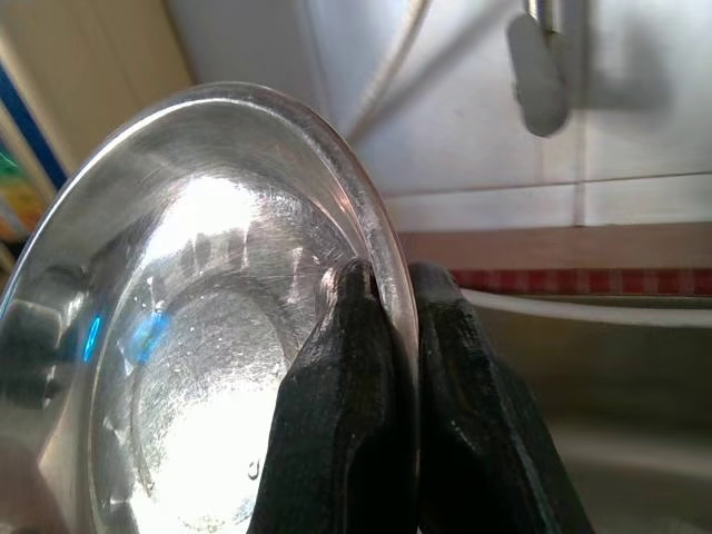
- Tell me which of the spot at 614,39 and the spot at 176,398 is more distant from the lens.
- the spot at 614,39
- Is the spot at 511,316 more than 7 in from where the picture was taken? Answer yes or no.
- yes
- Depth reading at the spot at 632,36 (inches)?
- 11.1 in
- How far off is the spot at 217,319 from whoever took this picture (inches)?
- 5.6 in
